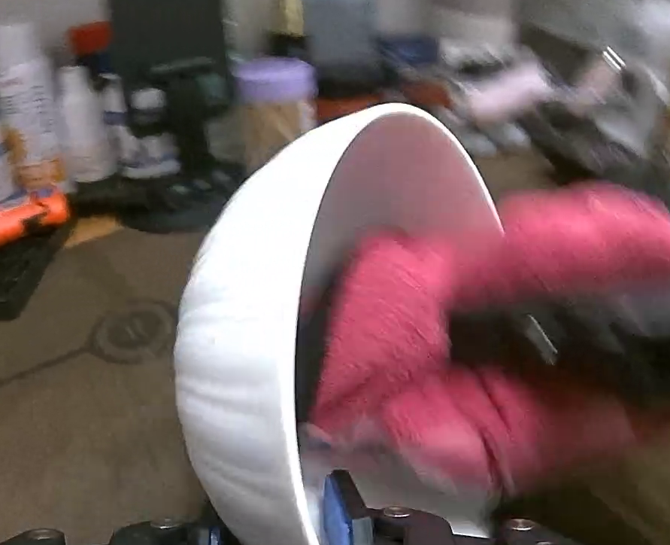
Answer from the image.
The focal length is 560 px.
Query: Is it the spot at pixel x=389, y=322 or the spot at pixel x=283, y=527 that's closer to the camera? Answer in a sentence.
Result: The spot at pixel x=283, y=527 is in front.
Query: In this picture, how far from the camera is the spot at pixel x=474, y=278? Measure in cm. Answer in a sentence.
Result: It's 15 cm away.
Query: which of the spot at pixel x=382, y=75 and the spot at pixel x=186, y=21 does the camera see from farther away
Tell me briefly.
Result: Looks like the spot at pixel x=382, y=75.
